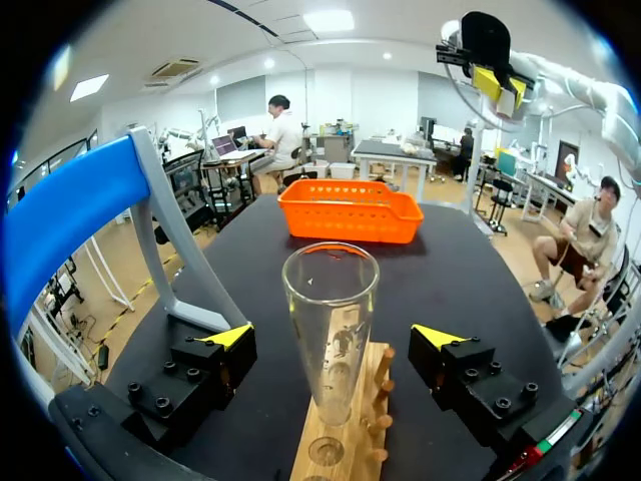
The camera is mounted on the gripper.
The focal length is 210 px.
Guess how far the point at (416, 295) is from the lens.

0.313 m

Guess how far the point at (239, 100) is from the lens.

4.233 m

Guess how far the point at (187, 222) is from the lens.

1.156 m

